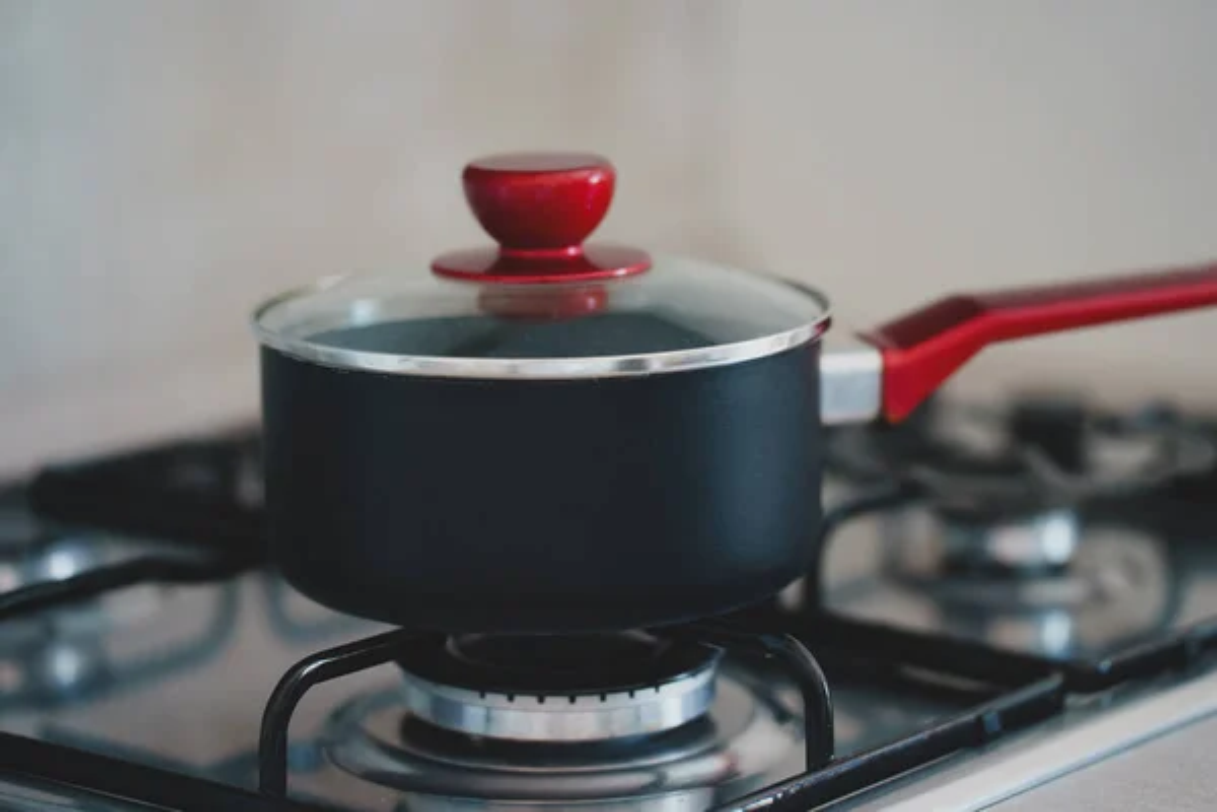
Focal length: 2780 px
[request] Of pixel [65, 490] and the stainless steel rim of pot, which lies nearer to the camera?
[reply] stainless steel rim of pot
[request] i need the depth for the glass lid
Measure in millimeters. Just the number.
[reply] 836
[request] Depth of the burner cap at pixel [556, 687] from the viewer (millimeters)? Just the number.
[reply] 837
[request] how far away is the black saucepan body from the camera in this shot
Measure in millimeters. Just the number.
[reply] 788
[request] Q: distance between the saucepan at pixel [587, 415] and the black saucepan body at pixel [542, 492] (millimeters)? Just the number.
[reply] 25
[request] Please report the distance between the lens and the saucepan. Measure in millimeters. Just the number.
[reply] 786
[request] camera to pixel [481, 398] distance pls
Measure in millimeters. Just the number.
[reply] 784
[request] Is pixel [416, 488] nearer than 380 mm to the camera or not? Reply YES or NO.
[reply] NO
